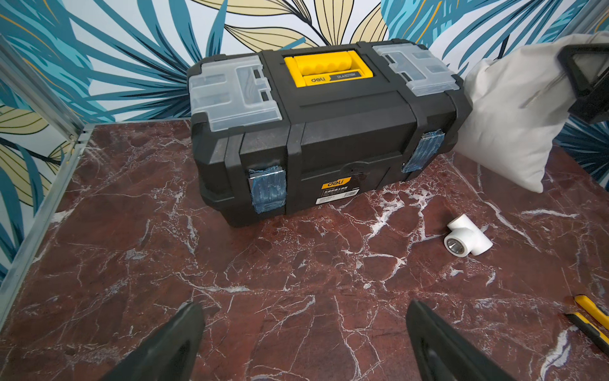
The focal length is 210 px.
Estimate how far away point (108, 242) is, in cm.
33.7
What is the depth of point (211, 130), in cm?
23.3
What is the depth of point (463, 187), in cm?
45.5
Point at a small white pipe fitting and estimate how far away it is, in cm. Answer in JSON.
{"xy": [466, 240], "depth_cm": 35.1}
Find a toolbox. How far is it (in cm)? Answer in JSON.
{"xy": [316, 124], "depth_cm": 25.4}
